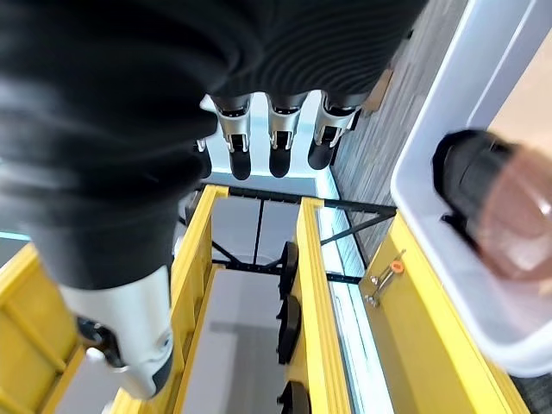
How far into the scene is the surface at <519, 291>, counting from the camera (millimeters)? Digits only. 142
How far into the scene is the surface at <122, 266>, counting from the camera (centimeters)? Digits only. 5.9
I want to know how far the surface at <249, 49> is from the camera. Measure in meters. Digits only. 0.062
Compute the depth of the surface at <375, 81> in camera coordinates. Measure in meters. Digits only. 0.094
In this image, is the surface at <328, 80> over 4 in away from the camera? No.
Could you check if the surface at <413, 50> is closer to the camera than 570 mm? No.
